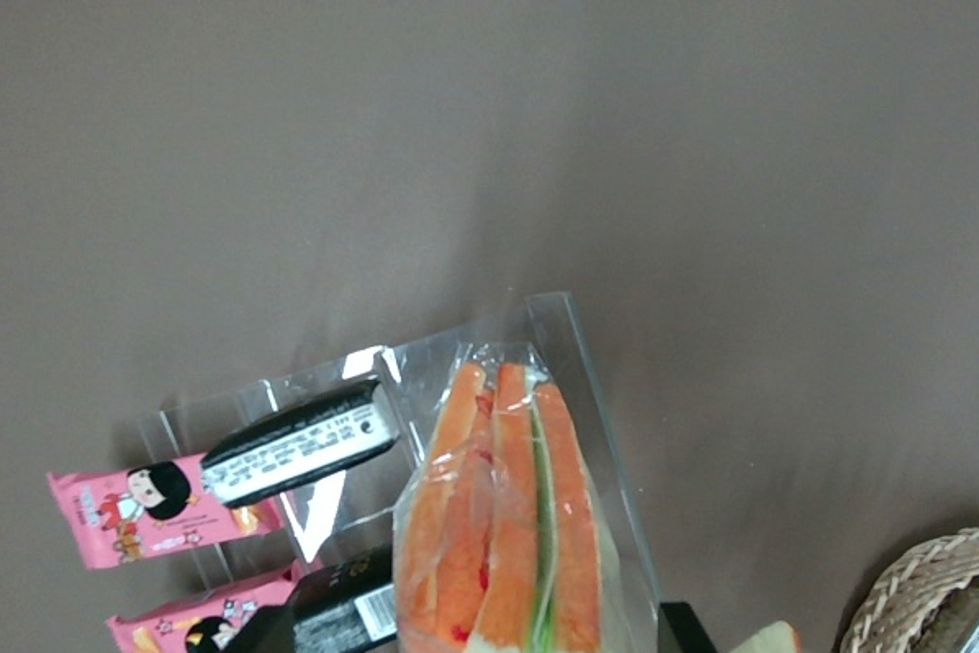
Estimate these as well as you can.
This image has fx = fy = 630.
what's the forward distance to the sandwich from the fingertips along the gripper's pointing direction
Don't guess: give "n/a" if it isn't shown. 0.7 centimeters.
